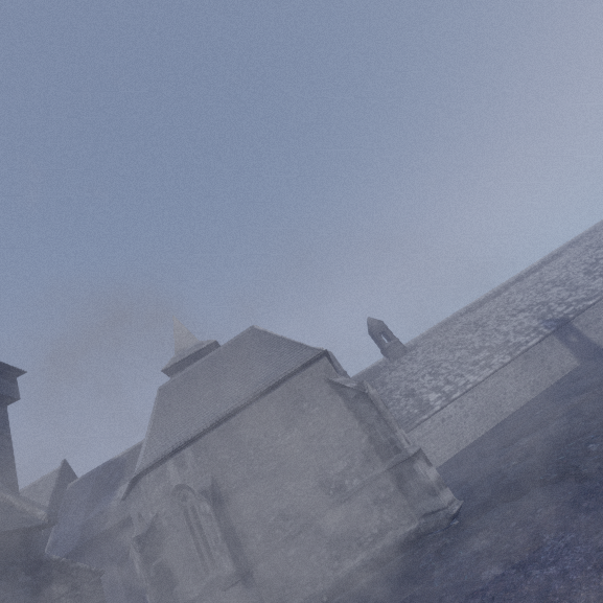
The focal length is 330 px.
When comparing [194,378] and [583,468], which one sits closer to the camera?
[583,468]

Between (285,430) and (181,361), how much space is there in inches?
530

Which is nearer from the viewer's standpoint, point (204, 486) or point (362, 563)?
point (362, 563)

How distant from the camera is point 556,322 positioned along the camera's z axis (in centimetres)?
2715

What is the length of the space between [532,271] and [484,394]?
1879 cm

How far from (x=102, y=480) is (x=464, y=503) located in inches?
842

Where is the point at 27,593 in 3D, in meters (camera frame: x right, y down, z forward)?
(-7.89, 8.42, 9.38)

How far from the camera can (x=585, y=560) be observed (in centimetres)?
610

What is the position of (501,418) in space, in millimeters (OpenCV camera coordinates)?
(14053, 8346, 23925)

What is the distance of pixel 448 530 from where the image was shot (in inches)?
446

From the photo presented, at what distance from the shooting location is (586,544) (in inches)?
255

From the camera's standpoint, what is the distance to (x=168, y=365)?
24550 mm

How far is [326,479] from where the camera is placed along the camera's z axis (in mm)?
13251

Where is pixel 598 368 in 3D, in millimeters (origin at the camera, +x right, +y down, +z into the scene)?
(17480, 4017, 20156)

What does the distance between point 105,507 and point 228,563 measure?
469 inches

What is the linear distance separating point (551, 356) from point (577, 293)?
7.79 meters

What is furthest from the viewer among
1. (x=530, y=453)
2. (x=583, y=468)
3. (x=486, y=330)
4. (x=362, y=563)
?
(x=486, y=330)

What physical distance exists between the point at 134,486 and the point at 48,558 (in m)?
4.97

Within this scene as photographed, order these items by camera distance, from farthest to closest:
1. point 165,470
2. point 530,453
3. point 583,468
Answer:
point 165,470 → point 530,453 → point 583,468

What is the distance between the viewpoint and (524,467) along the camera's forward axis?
12434mm

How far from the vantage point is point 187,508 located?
14.1 m

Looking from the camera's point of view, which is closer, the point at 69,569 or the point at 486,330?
the point at 69,569

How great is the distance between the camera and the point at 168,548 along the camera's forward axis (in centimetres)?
1338
